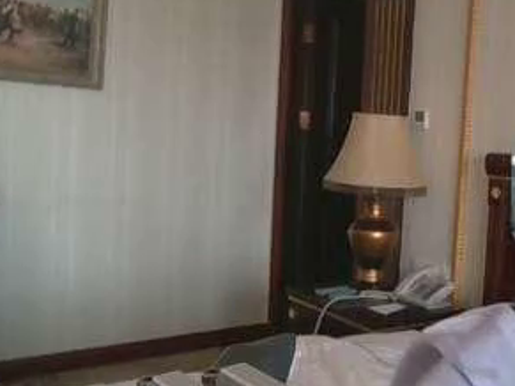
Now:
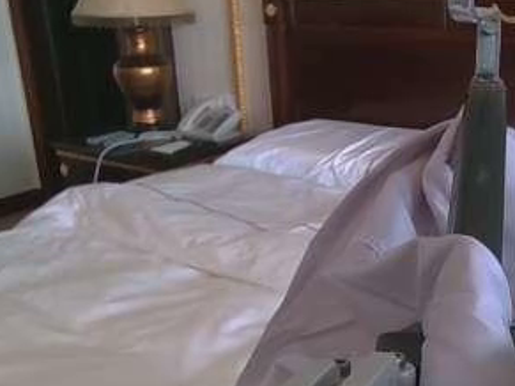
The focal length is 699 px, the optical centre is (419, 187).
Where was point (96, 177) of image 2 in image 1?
[317, 327]
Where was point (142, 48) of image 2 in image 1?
[376, 214]
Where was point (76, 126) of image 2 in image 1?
[308, 276]
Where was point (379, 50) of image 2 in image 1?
out of view
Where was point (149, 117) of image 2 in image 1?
[371, 277]
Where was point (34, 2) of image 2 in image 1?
[294, 163]
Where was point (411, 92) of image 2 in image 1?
out of view
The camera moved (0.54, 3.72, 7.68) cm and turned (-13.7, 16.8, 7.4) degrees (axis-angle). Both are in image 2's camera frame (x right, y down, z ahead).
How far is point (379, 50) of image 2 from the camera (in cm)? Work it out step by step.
Same point in image 1: out of view, so can't triangulate
Depth by eye ≈ 231.0 cm
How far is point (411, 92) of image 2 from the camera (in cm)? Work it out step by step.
Same point in image 1: out of view, so can't triangulate
Depth by eye ≈ 229.9 cm
